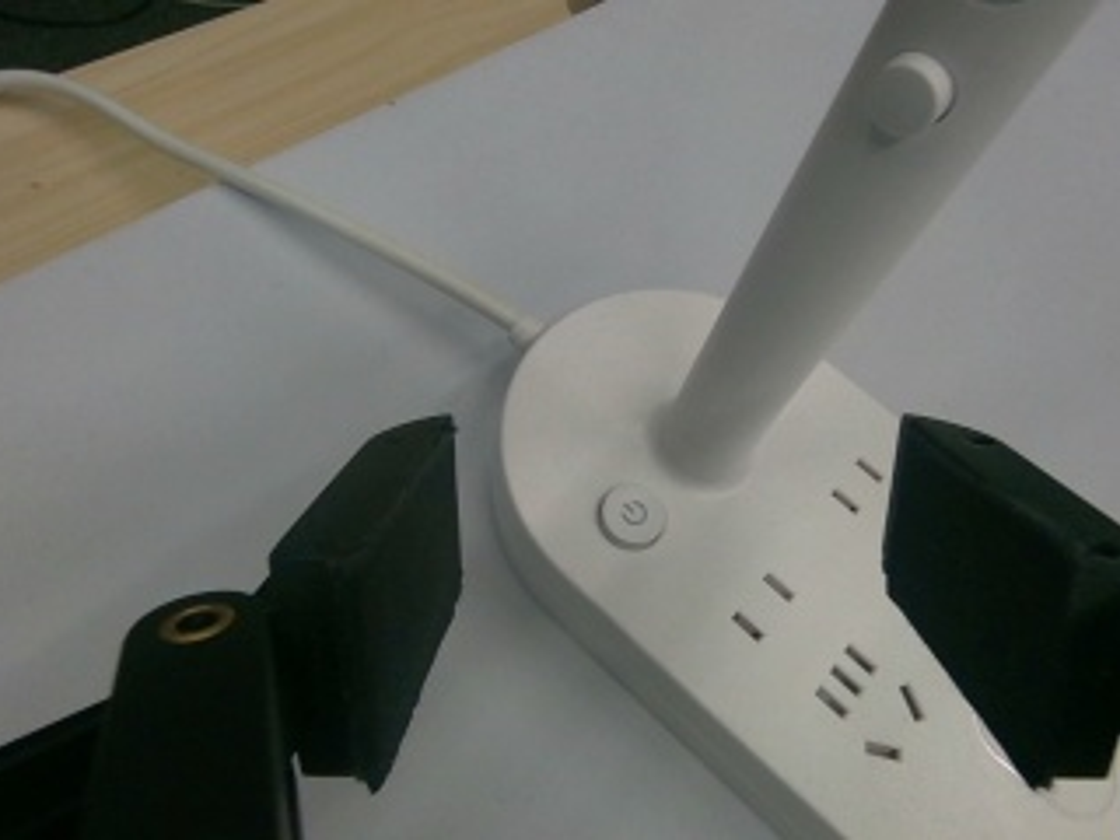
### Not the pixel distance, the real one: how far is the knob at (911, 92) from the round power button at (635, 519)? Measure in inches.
The distance is about 4.4 in.

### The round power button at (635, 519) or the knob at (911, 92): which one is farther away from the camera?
Farther: the round power button

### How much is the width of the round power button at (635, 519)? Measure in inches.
My estimate is 0.6 in.

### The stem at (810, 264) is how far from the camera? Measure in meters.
Around 0.123 m.

